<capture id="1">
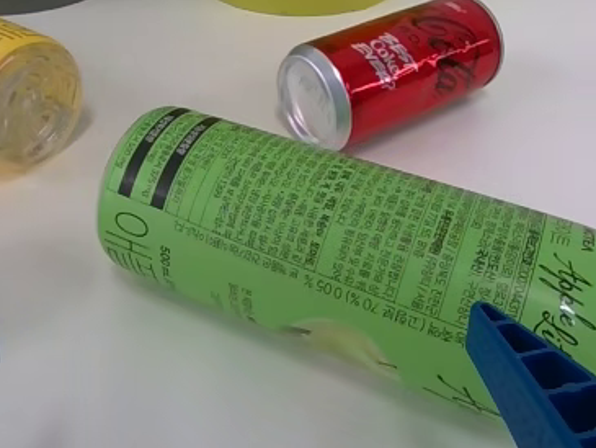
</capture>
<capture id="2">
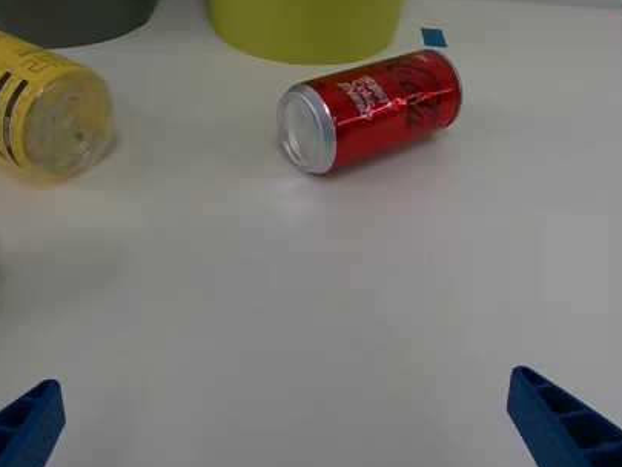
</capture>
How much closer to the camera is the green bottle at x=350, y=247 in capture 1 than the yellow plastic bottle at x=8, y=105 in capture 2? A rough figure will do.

11 centimetres

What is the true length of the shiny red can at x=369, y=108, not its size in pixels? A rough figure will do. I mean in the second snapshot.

~11 centimetres

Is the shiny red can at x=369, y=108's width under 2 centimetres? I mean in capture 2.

no

